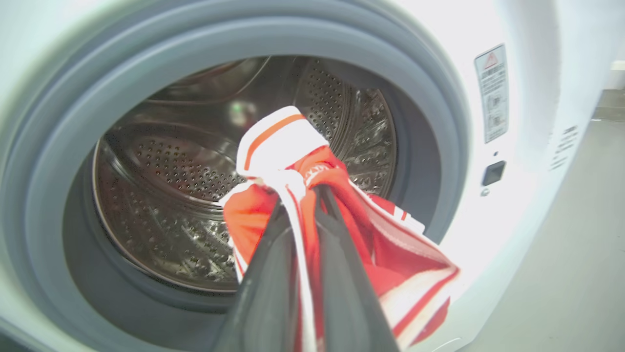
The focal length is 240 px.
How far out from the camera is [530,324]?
0.509 m

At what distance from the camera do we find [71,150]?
12.2 centimetres

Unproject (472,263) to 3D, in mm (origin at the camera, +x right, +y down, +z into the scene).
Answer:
(200, 117, 293)

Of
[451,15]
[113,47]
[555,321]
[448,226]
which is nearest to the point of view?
[113,47]

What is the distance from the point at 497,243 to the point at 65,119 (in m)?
0.392

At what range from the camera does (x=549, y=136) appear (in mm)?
203

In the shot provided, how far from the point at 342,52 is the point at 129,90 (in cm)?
11.3

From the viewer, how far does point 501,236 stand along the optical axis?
0.887 feet

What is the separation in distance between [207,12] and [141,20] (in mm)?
29

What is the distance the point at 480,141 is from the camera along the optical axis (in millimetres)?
207

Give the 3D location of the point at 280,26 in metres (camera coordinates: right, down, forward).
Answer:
(-0.016, -0.072, 0.120)

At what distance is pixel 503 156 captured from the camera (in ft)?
0.743

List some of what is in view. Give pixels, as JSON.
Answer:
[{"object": "clothes", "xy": [376, 244]}]

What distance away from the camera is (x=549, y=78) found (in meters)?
0.176

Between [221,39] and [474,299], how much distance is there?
1.458 feet

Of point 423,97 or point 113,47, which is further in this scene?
point 423,97

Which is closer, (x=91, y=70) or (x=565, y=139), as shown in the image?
(x=91, y=70)

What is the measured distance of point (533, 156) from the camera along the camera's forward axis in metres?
0.220
